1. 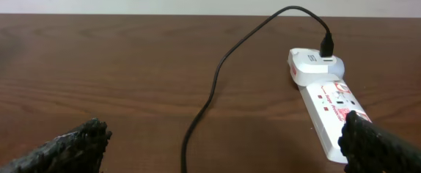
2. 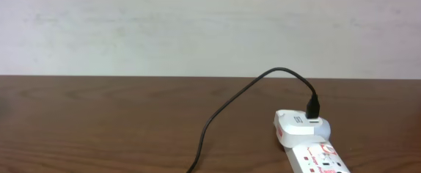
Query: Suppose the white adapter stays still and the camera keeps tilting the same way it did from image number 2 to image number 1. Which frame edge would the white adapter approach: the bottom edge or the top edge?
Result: the top edge
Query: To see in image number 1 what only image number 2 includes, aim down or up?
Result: up
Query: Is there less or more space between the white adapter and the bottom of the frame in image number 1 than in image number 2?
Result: more
